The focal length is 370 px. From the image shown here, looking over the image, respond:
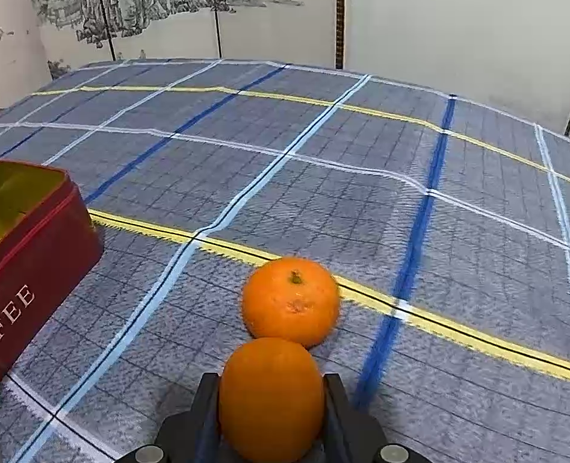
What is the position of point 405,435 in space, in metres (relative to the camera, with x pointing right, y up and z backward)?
(0.044, -0.070, -0.110)

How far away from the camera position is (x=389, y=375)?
0.130 meters

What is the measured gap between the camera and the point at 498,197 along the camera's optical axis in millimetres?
223

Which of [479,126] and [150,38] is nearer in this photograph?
[479,126]

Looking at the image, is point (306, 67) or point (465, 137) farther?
point (306, 67)

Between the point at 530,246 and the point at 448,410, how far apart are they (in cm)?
12.6

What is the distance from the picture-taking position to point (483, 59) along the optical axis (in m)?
0.584

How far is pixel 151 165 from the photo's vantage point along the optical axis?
0.257 metres

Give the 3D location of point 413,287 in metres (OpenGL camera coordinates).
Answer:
(0.060, -0.025, -0.162)

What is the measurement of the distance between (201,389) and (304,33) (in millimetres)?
838

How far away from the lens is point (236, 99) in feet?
1.157

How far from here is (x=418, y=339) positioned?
142mm

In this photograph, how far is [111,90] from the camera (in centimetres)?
43.1

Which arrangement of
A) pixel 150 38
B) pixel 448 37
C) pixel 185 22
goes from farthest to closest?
pixel 150 38
pixel 185 22
pixel 448 37

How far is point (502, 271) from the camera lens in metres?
0.171

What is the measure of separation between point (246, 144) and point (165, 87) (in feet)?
0.684

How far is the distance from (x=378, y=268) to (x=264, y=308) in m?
0.069

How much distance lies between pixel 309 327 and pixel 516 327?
100 mm

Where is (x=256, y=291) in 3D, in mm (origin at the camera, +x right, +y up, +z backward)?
(-11, -22, -133)

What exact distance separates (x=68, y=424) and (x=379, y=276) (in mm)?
151

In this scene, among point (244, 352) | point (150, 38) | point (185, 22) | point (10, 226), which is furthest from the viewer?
point (150, 38)

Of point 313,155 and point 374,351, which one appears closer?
point 374,351

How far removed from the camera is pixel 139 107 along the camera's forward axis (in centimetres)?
36.0
